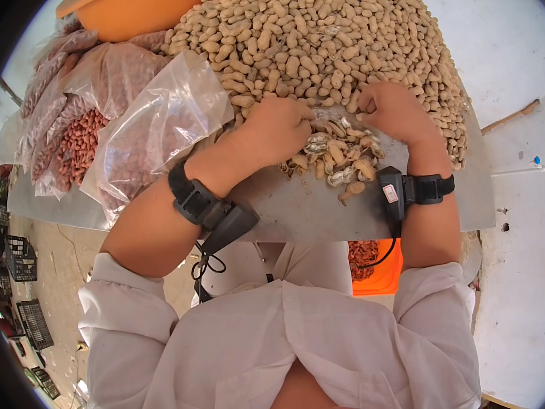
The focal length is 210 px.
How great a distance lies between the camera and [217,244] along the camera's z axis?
22.5cm

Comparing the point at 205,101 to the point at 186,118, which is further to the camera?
the point at 205,101

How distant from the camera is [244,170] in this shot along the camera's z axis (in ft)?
0.67

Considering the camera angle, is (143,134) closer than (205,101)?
Yes

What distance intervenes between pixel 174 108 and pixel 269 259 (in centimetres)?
89.9

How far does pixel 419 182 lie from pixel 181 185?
262mm

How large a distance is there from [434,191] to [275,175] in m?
0.20

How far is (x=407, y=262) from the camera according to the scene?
256mm

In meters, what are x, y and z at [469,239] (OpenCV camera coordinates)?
(1.641, 0.301, 1.143)

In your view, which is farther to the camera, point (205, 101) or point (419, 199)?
point (205, 101)

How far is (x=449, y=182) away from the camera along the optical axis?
18.9 cm

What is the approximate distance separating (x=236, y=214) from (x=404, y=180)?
20.9 cm

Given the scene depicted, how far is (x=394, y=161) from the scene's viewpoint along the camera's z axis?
0.28m

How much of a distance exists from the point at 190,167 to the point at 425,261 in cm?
30.9

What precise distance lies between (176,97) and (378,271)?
1124 mm

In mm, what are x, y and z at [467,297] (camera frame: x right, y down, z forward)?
(239, 119, 153)

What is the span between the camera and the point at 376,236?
270 mm

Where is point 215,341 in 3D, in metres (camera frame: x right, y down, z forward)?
(-0.060, 0.136, 0.171)

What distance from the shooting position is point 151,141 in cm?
20.5

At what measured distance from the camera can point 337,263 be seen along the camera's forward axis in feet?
1.75

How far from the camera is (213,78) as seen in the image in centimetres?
23.6
